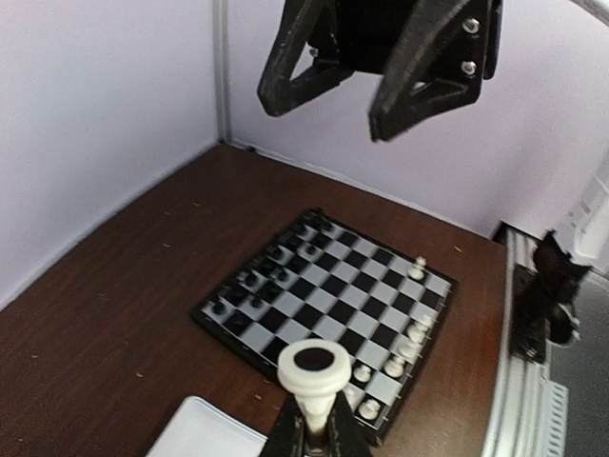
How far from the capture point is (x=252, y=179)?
64.6 centimetres

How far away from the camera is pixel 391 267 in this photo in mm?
476

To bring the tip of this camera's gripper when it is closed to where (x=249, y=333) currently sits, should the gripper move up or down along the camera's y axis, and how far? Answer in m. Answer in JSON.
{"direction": "down", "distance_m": 0.064}

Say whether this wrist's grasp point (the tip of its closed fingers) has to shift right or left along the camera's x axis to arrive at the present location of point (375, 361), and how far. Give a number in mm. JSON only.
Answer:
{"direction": "right", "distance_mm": 74}

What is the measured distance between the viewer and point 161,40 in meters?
0.504

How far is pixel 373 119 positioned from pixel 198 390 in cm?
35.2

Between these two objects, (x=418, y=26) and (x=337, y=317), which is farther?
(x=337, y=317)

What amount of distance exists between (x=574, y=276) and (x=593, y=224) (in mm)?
85

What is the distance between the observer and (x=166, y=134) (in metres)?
0.626

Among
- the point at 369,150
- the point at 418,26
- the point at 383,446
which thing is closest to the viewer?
the point at 418,26

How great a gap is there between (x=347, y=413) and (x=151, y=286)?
433 mm

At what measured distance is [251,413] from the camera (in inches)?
12.51

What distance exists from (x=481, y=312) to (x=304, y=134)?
0.526 m

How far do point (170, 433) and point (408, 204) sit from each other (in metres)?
0.626

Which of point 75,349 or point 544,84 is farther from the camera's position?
point 544,84

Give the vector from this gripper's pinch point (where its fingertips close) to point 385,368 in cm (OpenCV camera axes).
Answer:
(8.5, 10.1, 25.7)

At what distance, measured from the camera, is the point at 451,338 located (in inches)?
15.99

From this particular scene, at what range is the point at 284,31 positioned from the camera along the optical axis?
0.369 feet

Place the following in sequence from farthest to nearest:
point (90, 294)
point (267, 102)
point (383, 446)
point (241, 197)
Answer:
point (241, 197) → point (90, 294) → point (383, 446) → point (267, 102)

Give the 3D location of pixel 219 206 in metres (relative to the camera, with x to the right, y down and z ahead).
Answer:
(-0.174, -0.059, 0.577)

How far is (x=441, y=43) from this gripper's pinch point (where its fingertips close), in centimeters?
13.1

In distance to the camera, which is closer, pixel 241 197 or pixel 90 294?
pixel 90 294

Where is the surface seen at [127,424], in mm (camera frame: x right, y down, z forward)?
(-213, 213, 283)

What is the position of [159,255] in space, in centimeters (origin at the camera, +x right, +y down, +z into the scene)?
(-24.7, 2.8, 47.6)

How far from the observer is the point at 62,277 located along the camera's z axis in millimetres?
418

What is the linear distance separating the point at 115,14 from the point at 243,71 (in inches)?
13.31

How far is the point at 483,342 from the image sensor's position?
40.3cm
